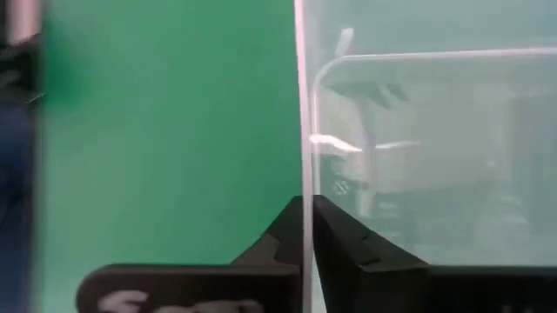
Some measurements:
Seen from the camera, pixel (269, 85) lies at a depth of 17.4 cm.
Pixel (452, 200) appears at a camera distance of 15.5 cm.
From where the picture was taken, pixel (122, 149) is about 19.2 cm away.
Along the camera's viewing axis, pixel (174, 155) is 18.4 cm out.
Seen from the camera, pixel (302, 98) lies at a depth of 16.9 cm.
